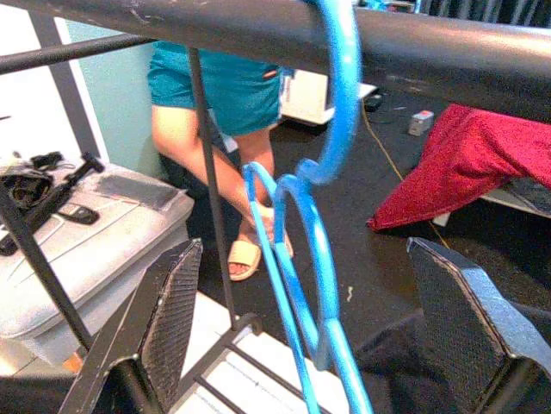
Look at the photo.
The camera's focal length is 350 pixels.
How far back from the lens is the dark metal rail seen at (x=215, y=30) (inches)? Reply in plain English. Somewhere near 4.9 inches.
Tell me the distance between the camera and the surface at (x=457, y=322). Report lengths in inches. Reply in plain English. Approximately 3.2 inches.
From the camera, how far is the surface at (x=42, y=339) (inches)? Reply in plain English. Somewhere near 29.3 inches.
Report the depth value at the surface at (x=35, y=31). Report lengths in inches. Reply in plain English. Maybe 38.0 inches.
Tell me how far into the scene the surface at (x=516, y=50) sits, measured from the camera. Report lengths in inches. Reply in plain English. About 3.3 inches from the camera.
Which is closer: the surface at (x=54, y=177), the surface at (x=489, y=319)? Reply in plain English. The surface at (x=489, y=319) is closer.
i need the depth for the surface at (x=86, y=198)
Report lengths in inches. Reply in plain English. Looks like 37.7 inches.
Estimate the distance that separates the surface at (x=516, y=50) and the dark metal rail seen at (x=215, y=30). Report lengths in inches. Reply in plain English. About 3.7 inches, straight-line.
